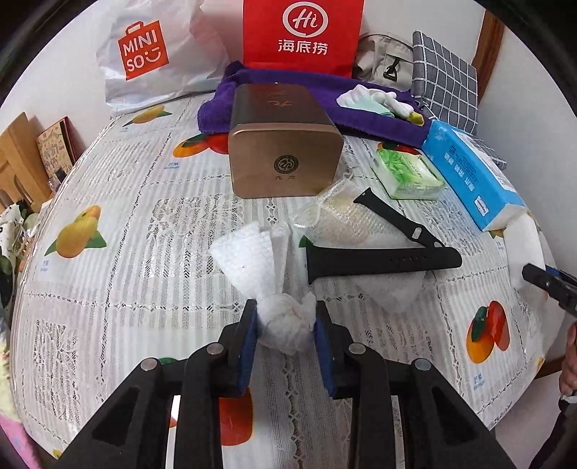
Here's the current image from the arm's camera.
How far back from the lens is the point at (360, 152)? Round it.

about 9 in

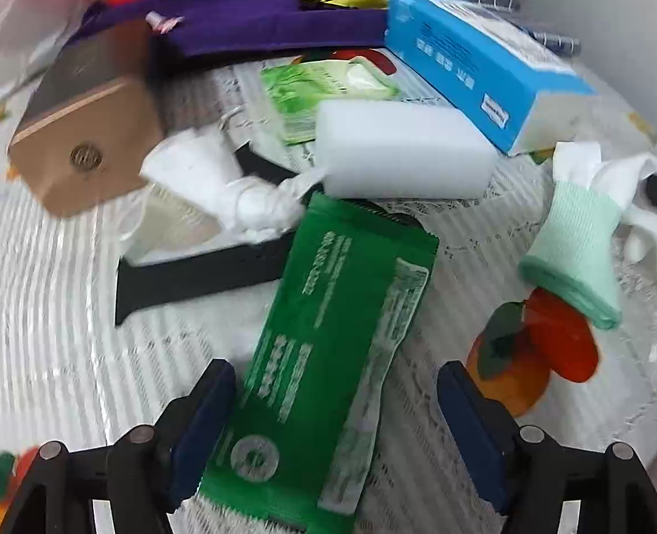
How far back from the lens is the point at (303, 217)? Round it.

about 5 in

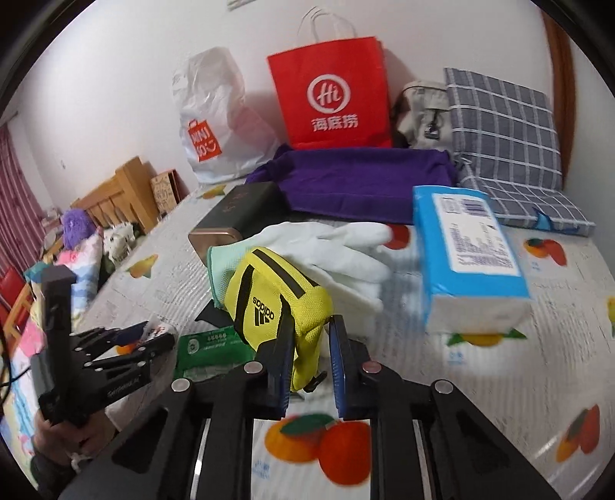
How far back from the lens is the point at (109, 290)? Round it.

about 13 in

